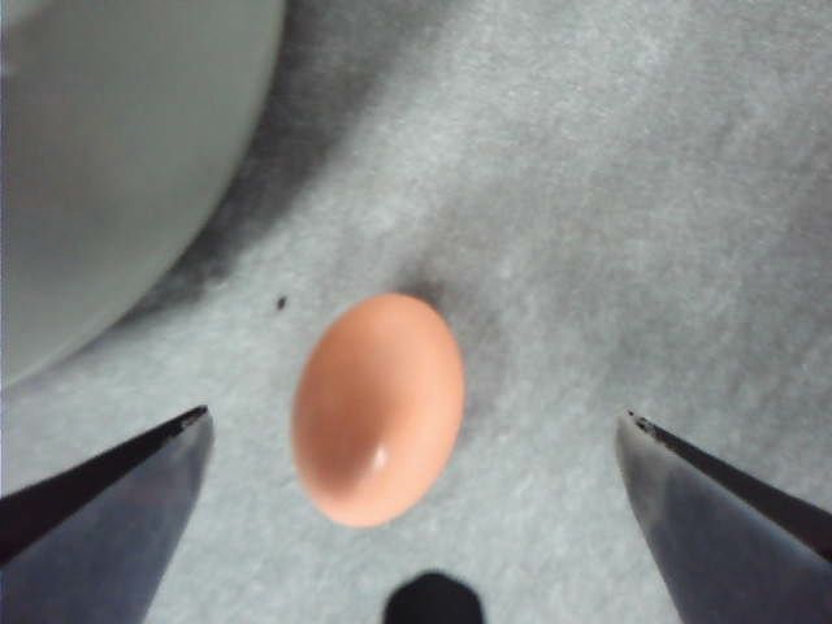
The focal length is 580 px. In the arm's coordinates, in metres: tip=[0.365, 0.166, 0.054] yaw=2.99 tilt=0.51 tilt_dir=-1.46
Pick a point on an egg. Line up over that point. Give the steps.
Egg: pixel (378, 410)
Where the gripper would land: (429, 421)
Offset right in the picture ≈ -0.011 m
Offset up in the picture ≈ 0.002 m
Picture right, in the arm's axes = (cos(yaw), sin(yaw)) = (cos(2.99), sin(2.99)) = (-0.989, 0.151)
Picture up, in the arm's axes = (-sin(yaw), cos(yaw)) = (-0.151, -0.989)
Move = offset right × picture right + offset up × picture up = -0.011 × (-0.989, 0.151) + 0.002 × (-0.151, -0.989) = (0.011, -0.004) m
New position = tip + move = (0.365, 0.166) + (0.011, -0.004) = (0.376, 0.162) m
Distance to move = √(0.011² + (-0.004)²) = 0.012 m
Lined up to begin with (within 0.02 m)? 0.012 < 0.02, so yes
